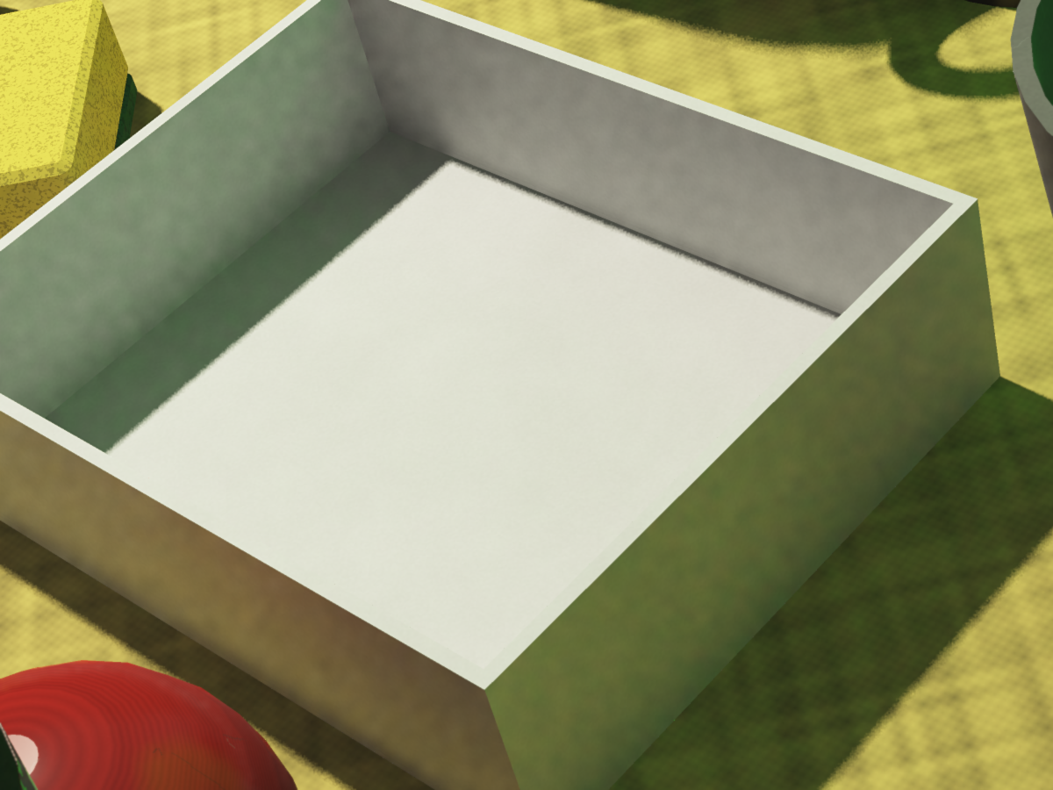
[request] What's the distance to the point at (66, 412) from the camera position? No need to be exact.
[reply] ~21in
[request] Can you tell if the point at (1034, 97) is closer to the camera than the point at (395, 269)?
[reply] Yes
[request] Can you measure the point at (533, 146) to the point at (66, 412)? No need to be exact.
[reply] ~5in
[request] how far is the point at (270, 518) from the point at (314, 254) in real life
No need to be exact.
[reply] ~3in
[request] Estimate how far from the lens the point at (270, 518) is. No need to be exact.
[reply] ~20in
[request] the depth at the point at (533, 146)? No need to be exact.
[reply] ~22in
[request] Need depth of the point at (338, 504) from the camera. No need to be exact.
[reply] ~20in
